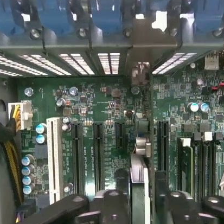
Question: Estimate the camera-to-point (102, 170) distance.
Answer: 8.1 inches.

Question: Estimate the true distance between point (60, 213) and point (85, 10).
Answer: 3.4 inches.

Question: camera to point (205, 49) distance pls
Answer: 4.0 inches.

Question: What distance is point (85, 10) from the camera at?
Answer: 3.7 inches.

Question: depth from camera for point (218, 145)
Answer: 8.0 inches.

